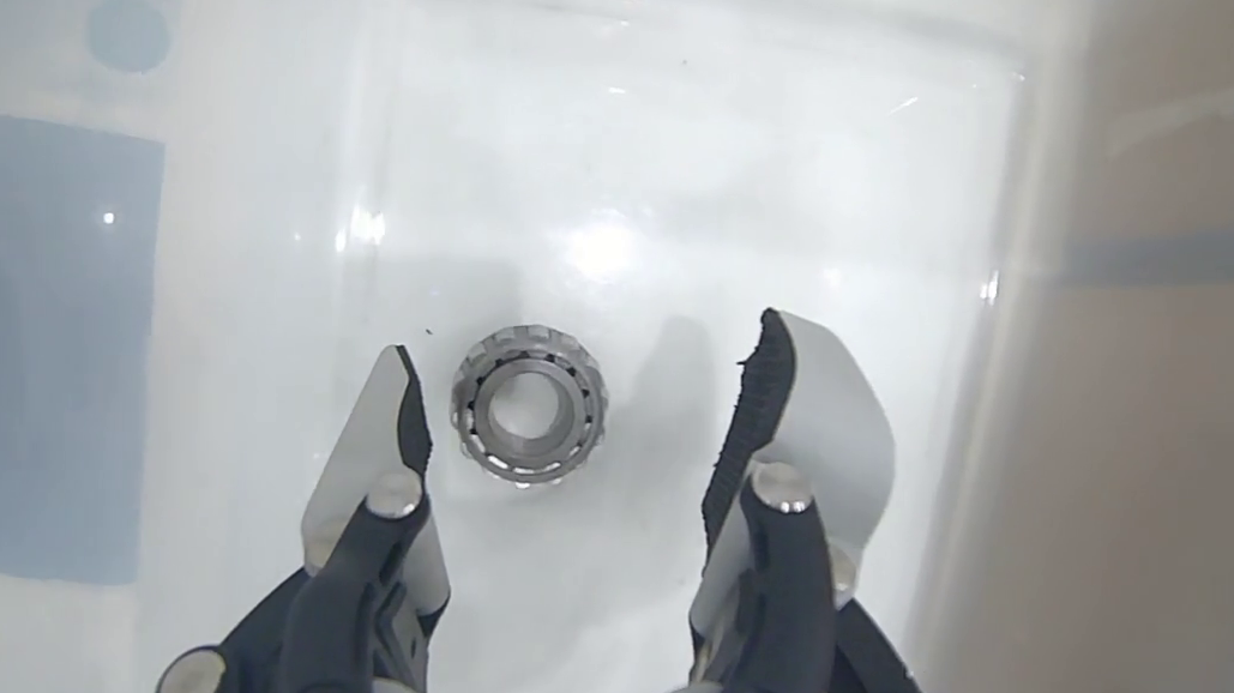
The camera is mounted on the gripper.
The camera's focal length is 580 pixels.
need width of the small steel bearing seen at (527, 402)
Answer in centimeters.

3.5

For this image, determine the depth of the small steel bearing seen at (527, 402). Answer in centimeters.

13.7

